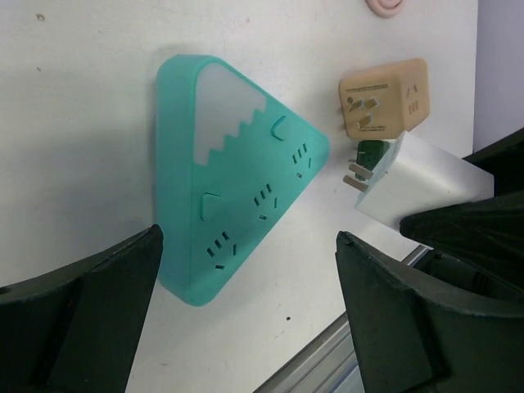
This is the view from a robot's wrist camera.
Question: Which way in the image should the teal power strip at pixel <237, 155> be dragged so it ends up nearer the tan adapter at pixel <385, 98>, left or right? Format: JSON
Answer: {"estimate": "right"}

Question: Which side of the frame should the arm head for if it wants to avoid the tan adapter at pixel <385, 98>: left or right? Format: JSON
Answer: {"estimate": "left"}

Question: If the teal power strip gets picked up only if it is not closer to the camera than the tan adapter at pixel <385, 98>, does the teal power strip get picked up? Format: JSON
Answer: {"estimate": "no"}

Question: If this image were mirrored top-to-bottom, would the white plug adapter at pixel <417, 178> then be to the right or left of the teal power strip? Format: JSON
Answer: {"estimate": "right"}

Question: Which is safer from a crop that removes the top part of the photo, the white plug adapter at pixel <417, 178> or the tan adapter at pixel <385, 98>? Format: JSON
Answer: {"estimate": "the white plug adapter"}

Question: If the camera fired its flash, would the tan adapter at pixel <385, 98> catch less of that light than the teal power strip? Format: JSON
Answer: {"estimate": "yes"}

